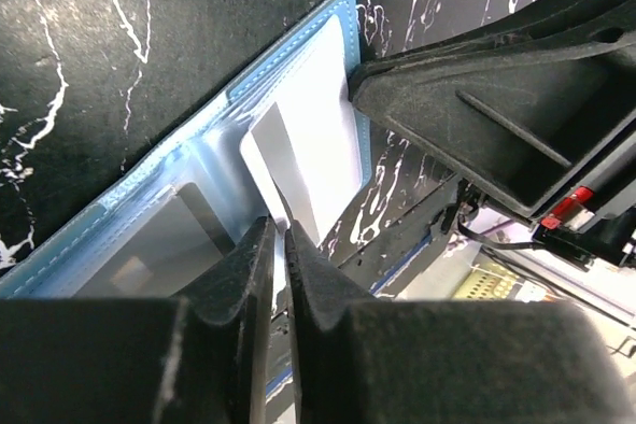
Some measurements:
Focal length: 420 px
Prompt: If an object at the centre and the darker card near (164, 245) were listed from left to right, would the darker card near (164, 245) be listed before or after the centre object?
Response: Before

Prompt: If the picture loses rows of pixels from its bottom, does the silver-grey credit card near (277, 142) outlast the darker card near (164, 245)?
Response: Yes

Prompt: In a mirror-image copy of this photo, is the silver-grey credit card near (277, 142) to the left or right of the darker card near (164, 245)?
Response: Left

